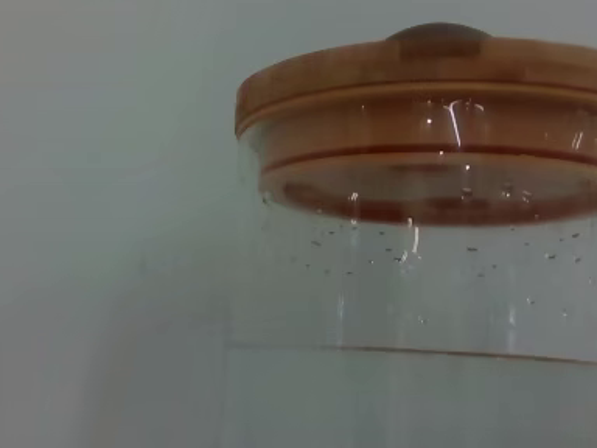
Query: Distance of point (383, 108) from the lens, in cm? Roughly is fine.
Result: Estimated at 28cm.
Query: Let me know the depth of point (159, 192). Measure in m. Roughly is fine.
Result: About 0.44m from the camera.
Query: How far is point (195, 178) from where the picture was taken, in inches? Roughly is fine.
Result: About 17in.
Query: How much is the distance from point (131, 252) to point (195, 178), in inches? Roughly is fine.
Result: approx 2in
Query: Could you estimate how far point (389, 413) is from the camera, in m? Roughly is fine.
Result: Approximately 0.30m.
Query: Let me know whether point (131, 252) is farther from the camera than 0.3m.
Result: Yes
